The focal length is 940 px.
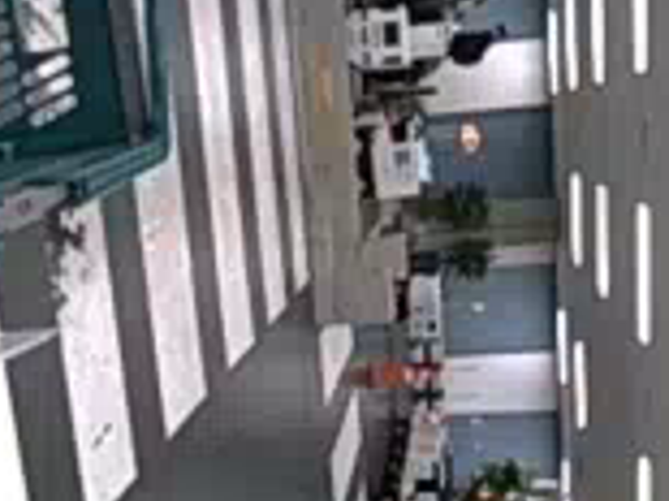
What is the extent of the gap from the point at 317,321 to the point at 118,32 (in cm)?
630.8

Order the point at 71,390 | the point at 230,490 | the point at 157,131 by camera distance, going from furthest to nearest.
the point at 230,490, the point at 71,390, the point at 157,131

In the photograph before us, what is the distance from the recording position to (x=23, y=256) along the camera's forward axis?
7.333 ft

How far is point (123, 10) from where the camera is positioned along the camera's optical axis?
0.421 m

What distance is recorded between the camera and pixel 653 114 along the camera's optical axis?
7930 millimetres

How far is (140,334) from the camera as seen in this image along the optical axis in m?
3.004

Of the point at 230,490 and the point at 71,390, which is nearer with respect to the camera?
the point at 71,390

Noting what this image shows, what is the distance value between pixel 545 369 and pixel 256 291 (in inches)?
312.87

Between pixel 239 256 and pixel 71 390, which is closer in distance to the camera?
pixel 71 390

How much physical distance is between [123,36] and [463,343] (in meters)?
11.939

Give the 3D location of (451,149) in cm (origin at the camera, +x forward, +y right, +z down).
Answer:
(1214.9, 143.9, -124.6)

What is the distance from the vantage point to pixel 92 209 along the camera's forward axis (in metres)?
2.701

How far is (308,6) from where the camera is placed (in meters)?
6.884

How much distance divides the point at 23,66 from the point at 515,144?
11.865 meters

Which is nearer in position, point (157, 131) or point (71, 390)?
point (157, 131)

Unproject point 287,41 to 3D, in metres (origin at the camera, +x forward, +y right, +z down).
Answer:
(6.232, -0.322, -1.341)

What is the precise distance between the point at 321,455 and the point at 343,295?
1.153m

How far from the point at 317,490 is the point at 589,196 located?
627.9cm

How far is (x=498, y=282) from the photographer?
39.569 ft

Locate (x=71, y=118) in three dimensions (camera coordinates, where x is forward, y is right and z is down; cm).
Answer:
(43.2, -12.2, -6.0)

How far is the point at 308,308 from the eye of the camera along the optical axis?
632.9 cm

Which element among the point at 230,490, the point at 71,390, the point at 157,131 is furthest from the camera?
the point at 230,490

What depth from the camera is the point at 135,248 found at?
303.7 centimetres
